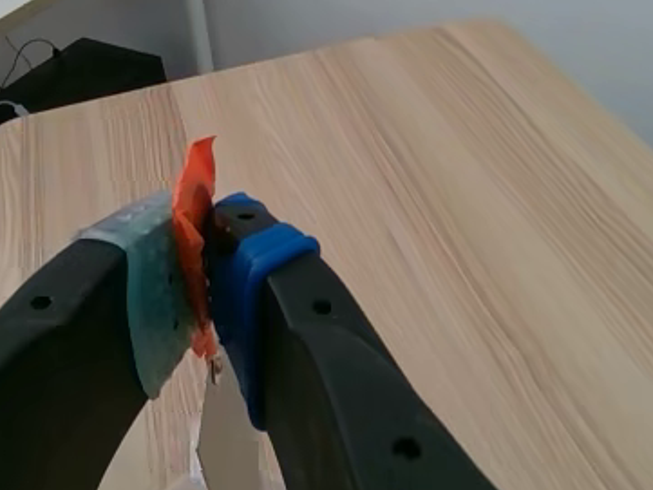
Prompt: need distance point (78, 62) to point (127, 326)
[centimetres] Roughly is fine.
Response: 139cm.

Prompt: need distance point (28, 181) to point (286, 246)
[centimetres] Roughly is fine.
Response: 64cm.

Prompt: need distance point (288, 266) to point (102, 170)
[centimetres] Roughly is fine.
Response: 62cm.

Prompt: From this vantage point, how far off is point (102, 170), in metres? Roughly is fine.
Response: 0.68m.

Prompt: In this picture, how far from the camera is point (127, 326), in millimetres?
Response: 102mm.

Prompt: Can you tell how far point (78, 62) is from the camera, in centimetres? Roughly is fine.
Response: 136cm.

